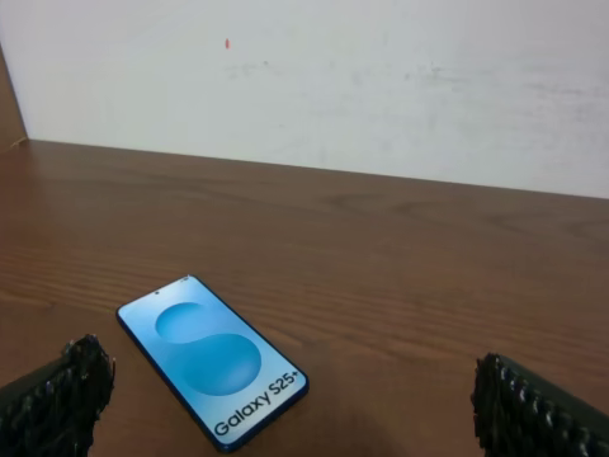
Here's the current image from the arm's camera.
Give me the depth of the spot at (165, 169).
around 0.577 meters
What is the depth value of the spot at (255, 139)?
around 0.601 meters
Note to self: check how much farther the spot at (423, 208) is from the camera than the spot at (562, 408).
around 0.447 meters
